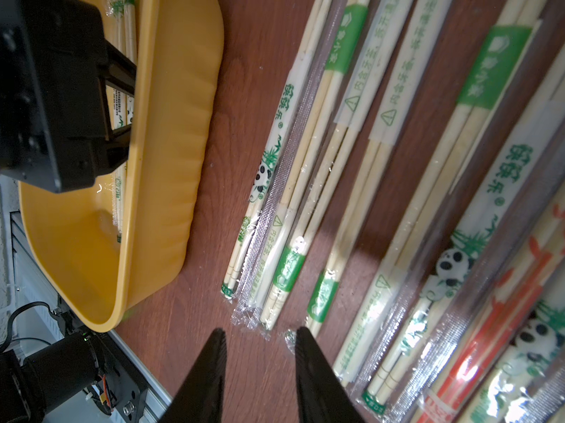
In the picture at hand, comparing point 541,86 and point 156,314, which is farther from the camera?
point 156,314

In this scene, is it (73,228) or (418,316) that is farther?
(73,228)

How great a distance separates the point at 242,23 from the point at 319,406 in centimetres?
17.4

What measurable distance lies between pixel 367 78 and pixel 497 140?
58 millimetres

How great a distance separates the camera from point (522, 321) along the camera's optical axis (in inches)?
4.15

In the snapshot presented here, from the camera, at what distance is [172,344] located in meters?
0.227

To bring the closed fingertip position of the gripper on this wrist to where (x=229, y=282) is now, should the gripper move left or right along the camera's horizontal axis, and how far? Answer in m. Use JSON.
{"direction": "left", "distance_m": 0.034}

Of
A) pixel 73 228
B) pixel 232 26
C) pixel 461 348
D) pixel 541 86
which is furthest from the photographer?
pixel 73 228

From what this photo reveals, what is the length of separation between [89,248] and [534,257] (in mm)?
318

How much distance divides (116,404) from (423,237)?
38.1cm

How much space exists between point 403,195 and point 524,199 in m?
0.042

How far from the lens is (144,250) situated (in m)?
0.144

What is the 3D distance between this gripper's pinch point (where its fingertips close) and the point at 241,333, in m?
0.098

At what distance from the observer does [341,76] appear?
0.122m

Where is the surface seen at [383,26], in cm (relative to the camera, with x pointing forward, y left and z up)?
(11.1, -4.5, 7.8)

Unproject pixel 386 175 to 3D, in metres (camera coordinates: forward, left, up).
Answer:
(0.122, -0.051, 0.017)

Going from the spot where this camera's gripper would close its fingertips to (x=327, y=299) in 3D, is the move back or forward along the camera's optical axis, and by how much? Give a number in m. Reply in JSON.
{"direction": "forward", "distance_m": 0.045}

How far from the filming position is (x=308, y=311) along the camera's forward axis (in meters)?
0.148

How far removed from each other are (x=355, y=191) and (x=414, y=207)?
28 mm

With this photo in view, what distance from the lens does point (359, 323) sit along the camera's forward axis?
13.5cm

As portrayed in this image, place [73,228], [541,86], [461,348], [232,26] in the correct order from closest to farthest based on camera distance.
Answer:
[541,86]
[461,348]
[232,26]
[73,228]

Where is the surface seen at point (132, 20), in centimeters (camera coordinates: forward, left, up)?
(17.7, 11.8, 14.0)

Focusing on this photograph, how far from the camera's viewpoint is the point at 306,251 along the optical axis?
0.145m

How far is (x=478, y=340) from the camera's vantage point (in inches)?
4.43

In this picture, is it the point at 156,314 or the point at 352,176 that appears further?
the point at 156,314

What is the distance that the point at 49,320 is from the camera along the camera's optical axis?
36.0 centimetres

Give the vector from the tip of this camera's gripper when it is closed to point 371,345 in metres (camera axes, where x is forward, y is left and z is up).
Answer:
(0.039, -0.054, -0.019)
